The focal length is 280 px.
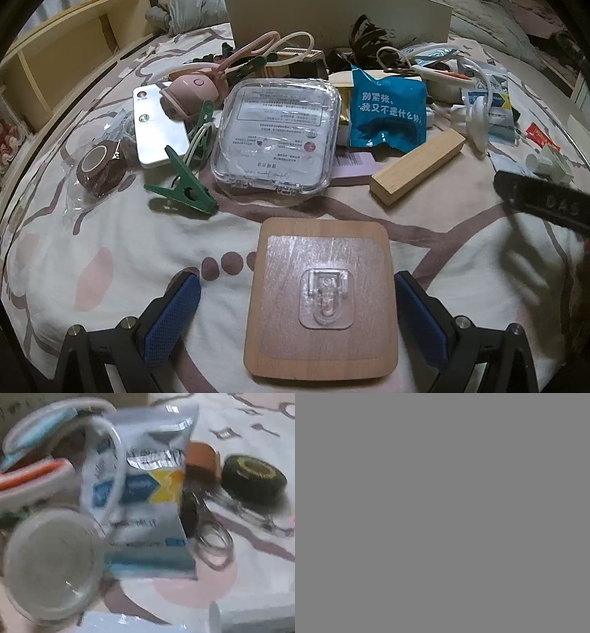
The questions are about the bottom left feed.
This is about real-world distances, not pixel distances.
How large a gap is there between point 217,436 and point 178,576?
17.8cm

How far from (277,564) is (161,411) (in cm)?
10.7

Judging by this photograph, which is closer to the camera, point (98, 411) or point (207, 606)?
point (207, 606)

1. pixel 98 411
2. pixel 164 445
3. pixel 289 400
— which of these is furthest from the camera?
pixel 289 400

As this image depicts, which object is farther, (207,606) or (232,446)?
(232,446)

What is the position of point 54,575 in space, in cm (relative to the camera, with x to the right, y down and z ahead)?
(-4.3, 2.7, 12.3)

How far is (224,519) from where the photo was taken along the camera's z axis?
17.6cm

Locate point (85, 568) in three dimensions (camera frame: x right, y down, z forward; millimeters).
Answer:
(-30, 26, 134)

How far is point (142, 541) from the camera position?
0.14 metres

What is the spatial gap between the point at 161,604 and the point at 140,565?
0.02 meters

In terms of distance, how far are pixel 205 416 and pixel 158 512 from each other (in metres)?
0.22

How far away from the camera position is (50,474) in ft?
0.45

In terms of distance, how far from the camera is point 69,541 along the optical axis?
0.13 m

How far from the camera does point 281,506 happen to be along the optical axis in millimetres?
192

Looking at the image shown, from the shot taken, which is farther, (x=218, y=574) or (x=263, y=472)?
(x=263, y=472)

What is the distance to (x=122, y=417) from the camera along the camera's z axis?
0.15 m

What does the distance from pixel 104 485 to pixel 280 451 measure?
189 mm

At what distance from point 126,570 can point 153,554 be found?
0.67 inches

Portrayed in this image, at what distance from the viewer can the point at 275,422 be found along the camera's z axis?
32.0 cm

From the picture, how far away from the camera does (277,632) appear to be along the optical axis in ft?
0.35

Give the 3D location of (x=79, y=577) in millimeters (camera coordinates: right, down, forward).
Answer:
(-33, 30, 132)

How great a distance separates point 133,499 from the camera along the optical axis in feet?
0.46

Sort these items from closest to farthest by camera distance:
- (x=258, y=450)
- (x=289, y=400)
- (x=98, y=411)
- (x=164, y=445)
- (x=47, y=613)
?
(x=47, y=613) < (x=164, y=445) < (x=98, y=411) < (x=258, y=450) < (x=289, y=400)
